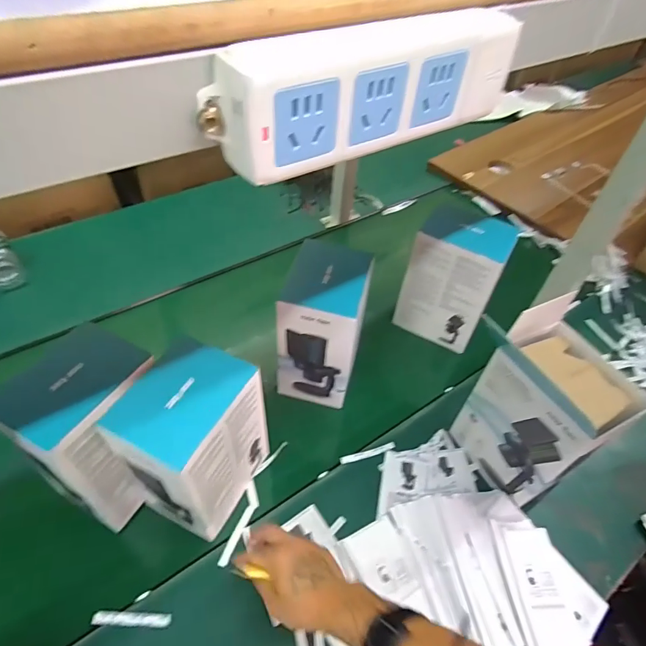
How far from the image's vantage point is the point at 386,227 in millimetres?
1153

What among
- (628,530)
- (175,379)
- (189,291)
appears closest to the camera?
(175,379)

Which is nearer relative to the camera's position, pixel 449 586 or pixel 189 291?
pixel 449 586

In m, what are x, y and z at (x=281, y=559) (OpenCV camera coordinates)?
(-0.044, 0.255, 0.468)

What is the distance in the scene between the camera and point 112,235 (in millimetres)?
1171

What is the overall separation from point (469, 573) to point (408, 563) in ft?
0.252

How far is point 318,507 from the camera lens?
2.094 feet

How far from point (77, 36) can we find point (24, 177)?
0.190 feet

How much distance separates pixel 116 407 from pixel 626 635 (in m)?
0.902

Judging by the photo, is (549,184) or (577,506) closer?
(577,506)

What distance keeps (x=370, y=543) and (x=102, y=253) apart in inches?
39.16

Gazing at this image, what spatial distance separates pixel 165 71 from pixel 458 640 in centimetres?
45.6

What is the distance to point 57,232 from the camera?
108.2 cm

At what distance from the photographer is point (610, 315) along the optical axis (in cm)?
91.4

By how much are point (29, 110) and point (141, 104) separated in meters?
0.042

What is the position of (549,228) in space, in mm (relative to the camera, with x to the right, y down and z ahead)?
(574, -239, 1098)

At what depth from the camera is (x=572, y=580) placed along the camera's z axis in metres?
0.583

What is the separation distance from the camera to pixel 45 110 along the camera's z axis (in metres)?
0.167

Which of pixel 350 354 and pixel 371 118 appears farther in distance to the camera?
pixel 350 354

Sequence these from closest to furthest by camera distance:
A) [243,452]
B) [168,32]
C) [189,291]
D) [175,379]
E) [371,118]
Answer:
[168,32] < [371,118] < [175,379] < [243,452] < [189,291]

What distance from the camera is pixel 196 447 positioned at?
17.87 inches

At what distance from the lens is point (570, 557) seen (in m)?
0.640

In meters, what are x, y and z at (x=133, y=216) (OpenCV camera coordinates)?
(-0.523, -0.294, 1.197)
